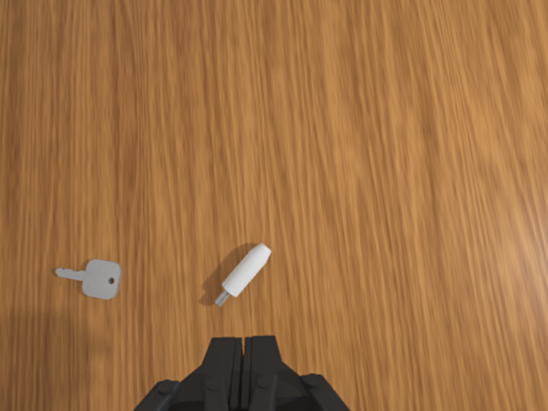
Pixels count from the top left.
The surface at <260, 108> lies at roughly 23 cm from the camera.
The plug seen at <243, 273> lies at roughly 20 cm from the camera.
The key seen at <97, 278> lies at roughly 22 cm from the camera.
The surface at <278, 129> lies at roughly 23 cm from the camera.
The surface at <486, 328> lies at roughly 20 cm from the camera.
